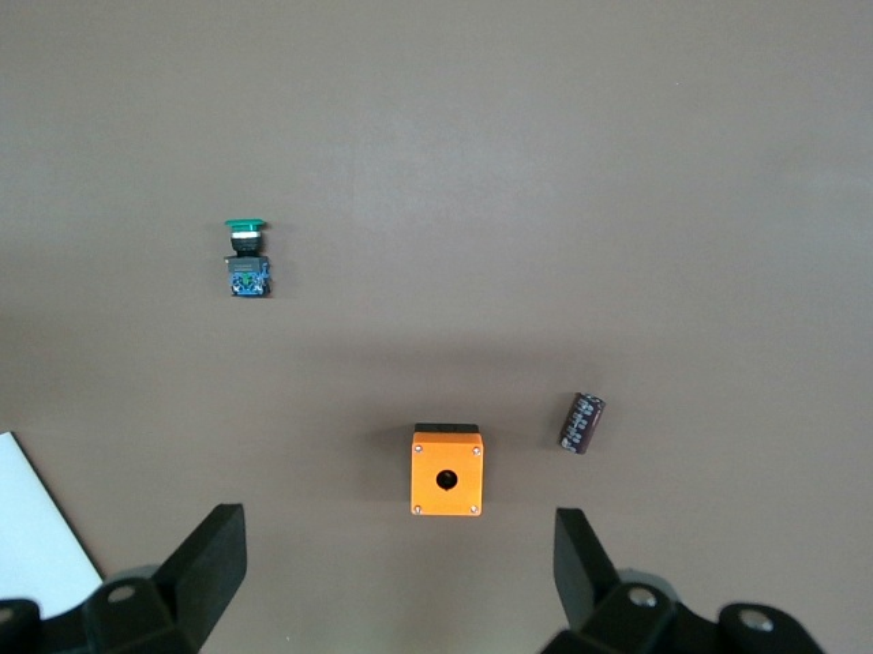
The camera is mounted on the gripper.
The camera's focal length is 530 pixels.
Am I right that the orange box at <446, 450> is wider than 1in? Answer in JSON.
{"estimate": true}
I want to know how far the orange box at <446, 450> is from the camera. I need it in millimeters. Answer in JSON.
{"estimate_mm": 533}
